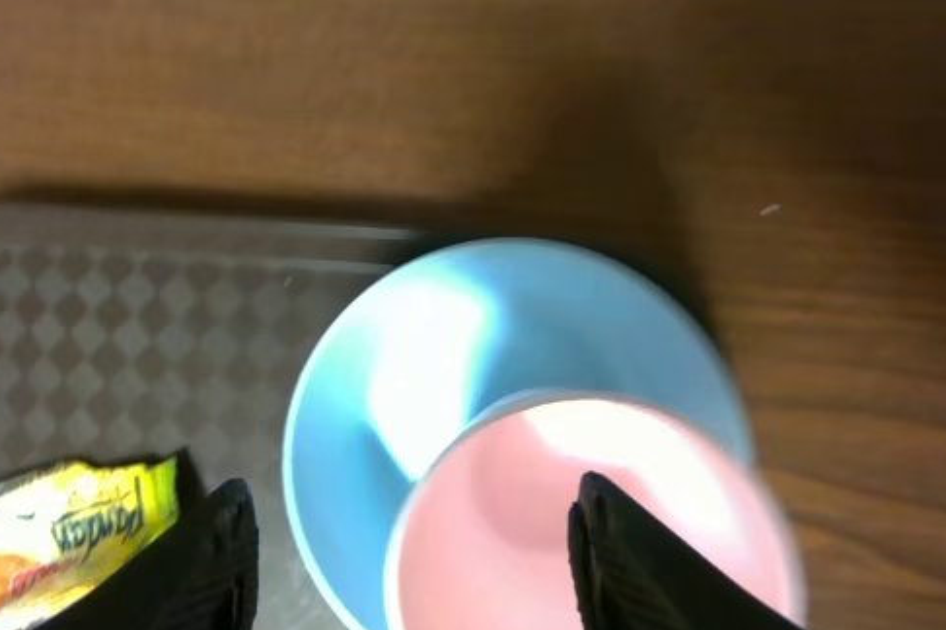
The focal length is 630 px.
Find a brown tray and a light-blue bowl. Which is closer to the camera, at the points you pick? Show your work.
Brown tray: at (100, 335), depth ≈ 23.6 cm
Light-blue bowl: at (507, 315), depth ≈ 20.5 cm
Depths: 20.5 < 23.6
Closer to the camera: light-blue bowl
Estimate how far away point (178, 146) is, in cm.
23.7
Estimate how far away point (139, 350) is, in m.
0.234
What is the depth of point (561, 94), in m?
0.216
